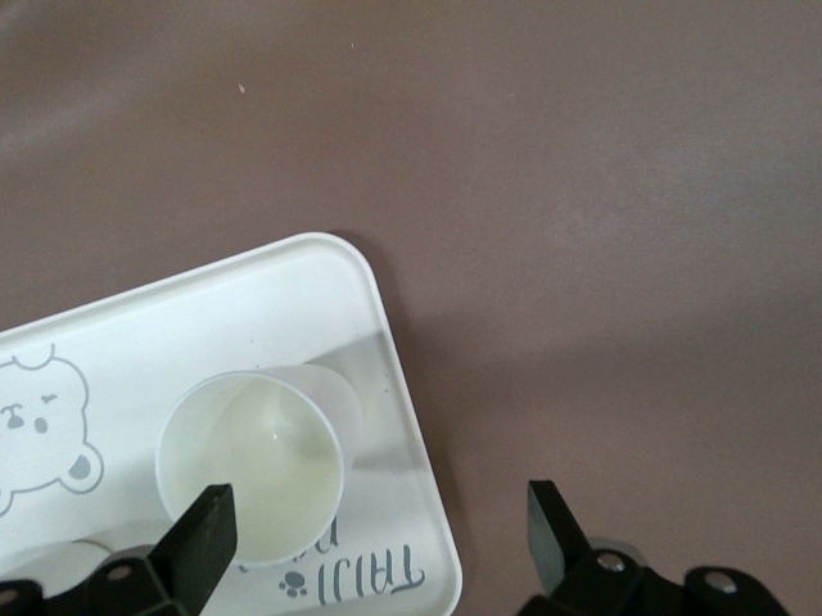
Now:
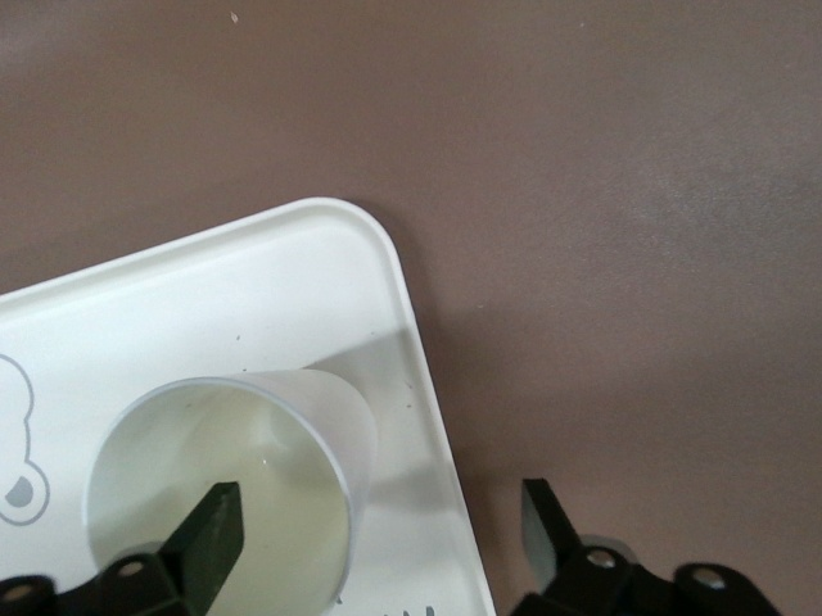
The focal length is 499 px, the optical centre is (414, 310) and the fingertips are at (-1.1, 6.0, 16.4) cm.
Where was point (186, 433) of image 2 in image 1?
[218, 416]
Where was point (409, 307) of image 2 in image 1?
[383, 315]
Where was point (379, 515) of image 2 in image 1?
[364, 475]
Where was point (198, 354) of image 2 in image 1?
[221, 355]
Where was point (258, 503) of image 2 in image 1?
[271, 468]
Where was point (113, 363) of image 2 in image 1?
[152, 364]
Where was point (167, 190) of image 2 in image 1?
[190, 227]
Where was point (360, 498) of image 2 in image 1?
[349, 462]
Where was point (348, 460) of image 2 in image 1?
[341, 432]
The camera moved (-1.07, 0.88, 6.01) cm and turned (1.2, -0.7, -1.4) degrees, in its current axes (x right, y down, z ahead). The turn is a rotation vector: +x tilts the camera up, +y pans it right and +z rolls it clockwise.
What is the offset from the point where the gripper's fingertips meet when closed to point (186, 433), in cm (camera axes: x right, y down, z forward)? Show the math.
Same point in image 1: (218, 416)
Lens distortion: small
Without the rotation = (218, 416) rotated by (-1.2, 0.7, 1.4) degrees = (221, 422)
Disparity in x = 221 - 186 = 35 px
Pixels from centre = 221 - 414 = -193 px
Depth = (focal length * move right - pixels from centre * move ahead) / disparity = (499 * (-1.07) - (-193) * 6.01) / 35 = (-533.93 - (-1159.93)) / 35 = 626 / 35 = 17.9 cm
Right of the camera = (x - centre x) * depth / focal length = (186 - 414) * 17.9 / 499 = -8.2 cm
Down from the camera = (y - centre y) * depth / focal length = (433 - 310) * 17.9 / 499 = 4.4 cm
Offset = (right, down, depth) - fingertips = (-8.2, 4.4, 17.9) - (-1.1, 6.0, 16.4) = (-7.1, -1.6, 1.5) cm
Would closing now pinch that exact spot? no
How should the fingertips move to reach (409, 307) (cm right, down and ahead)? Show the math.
Same point in image 1: (383, 315)
Lens distortion: small
Without the rotation = (383, 315) rotated by (-1.2, 0.7, 1.4) degrees = (389, 325)
Disparity in x = 389 - 409 = -20 px
Pixels from centre = 389 - 414 = -25 px
Depth = (focal length * move right - pixels from centre * move ahead) / disparity = (499 * (-1.07) - (-25) * 6.01) / (-20) = (-533.93 - (-150.25)) / (-20) = -383.68 / (-20) = 19.2 cm
Right of the camera = (x - centre x) * depth / focal length = (409 - 414) * 19.2 / 499 = -0.2 cm
Down from the camera = (y - centre y) * depth / focal length = (307 - 310) * 19.2 / 499 = -0.1 cm
Offset = (right, down, depth) - fingertips = (-0.2, -0.1, 19.2) - (-1.1, 6.0, 16.4) = (0.9, -6.1, 2.8) cm
Would closing now pinch that exact spot? no
